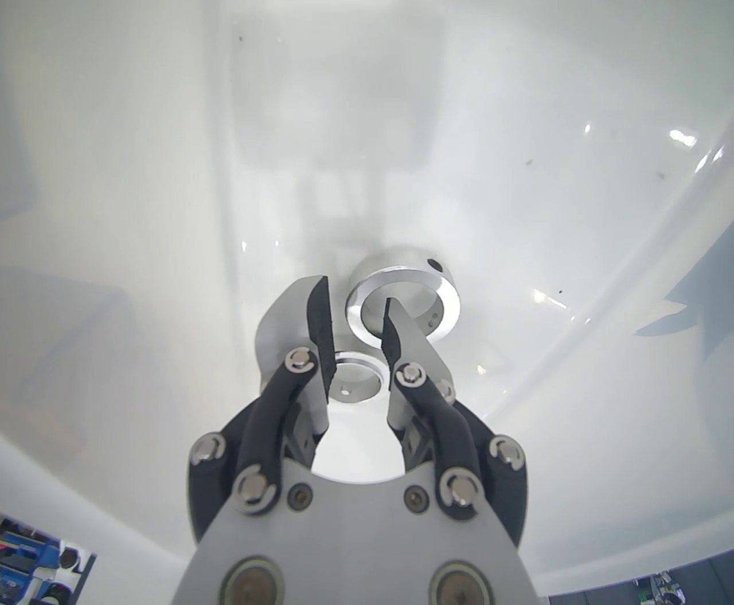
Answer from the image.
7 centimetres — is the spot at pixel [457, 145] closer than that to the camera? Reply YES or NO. NO
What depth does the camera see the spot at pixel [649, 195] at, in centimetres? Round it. around 9 centimetres
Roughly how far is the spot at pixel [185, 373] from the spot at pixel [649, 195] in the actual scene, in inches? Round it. around 10 inches
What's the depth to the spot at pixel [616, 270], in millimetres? around 115 millimetres
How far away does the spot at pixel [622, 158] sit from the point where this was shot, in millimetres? around 89 millimetres
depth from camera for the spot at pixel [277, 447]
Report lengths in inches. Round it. around 3 inches
